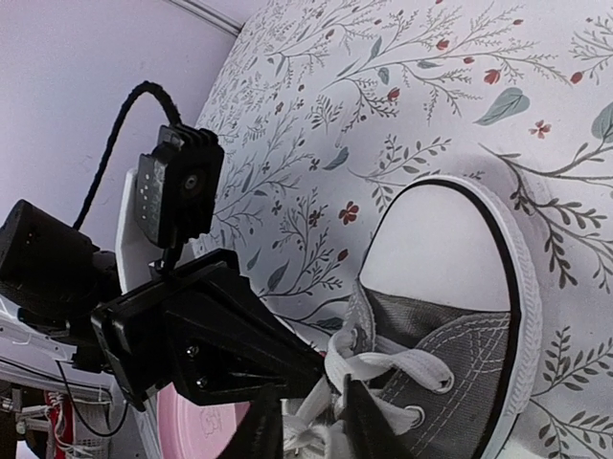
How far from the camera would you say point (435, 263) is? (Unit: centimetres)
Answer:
11.3 centimetres
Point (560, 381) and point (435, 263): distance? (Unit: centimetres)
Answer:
7.5 centimetres
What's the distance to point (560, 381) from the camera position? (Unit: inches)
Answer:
3.7 inches
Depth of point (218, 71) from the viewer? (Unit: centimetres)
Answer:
74.3 centimetres
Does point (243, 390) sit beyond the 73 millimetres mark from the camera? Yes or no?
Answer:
yes
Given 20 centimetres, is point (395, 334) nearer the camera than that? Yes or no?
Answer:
yes
